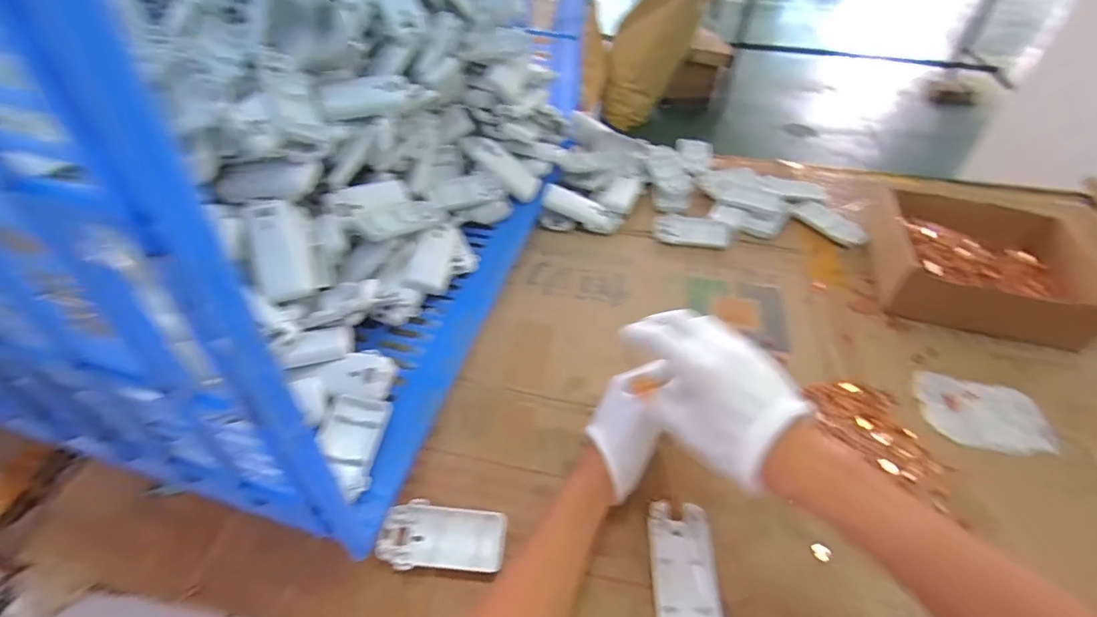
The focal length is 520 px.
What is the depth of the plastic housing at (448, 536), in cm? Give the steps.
Edge pixels: (378, 534), (505, 537)
True size ≈ 10.3 cm
Size in pixels = √((505 - 378)² + (537 - 534)²) = 127 px
Distance = focal length · true size / size in pixels = 520 · 10.3 / 127 = 42.2 cm
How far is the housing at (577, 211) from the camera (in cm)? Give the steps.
Edge pixels: (542, 191), (617, 228)
True size ≈ 11.4 cm
Size in pixels = √((617 - 542)² + (228 - 191)²) = 84 px
Distance = focal length · true size / size in pixels = 520 · 11.4 / 84 = 70.6 cm
